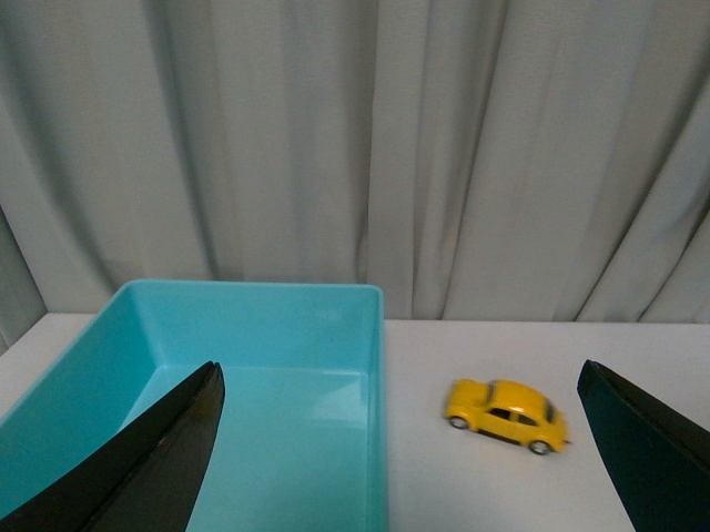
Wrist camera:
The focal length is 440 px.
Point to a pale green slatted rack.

Not in view.

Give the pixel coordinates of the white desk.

(632, 344)

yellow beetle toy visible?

Yes.

